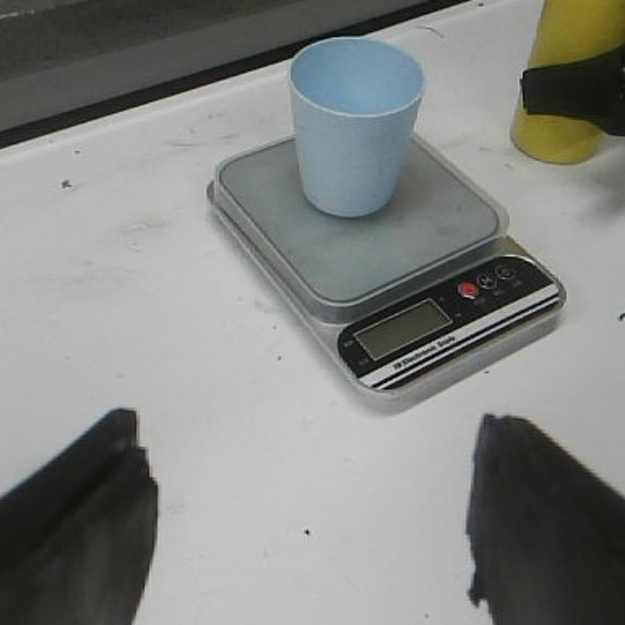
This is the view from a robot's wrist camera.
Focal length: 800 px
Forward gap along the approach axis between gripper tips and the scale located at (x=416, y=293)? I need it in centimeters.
33.0 cm
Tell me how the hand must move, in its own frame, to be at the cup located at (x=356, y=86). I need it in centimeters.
2.5 cm to the right, then 1.9 cm up, then 37.8 cm forward
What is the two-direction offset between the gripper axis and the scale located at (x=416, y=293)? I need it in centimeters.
5.9 cm to the right, then 9.1 cm down
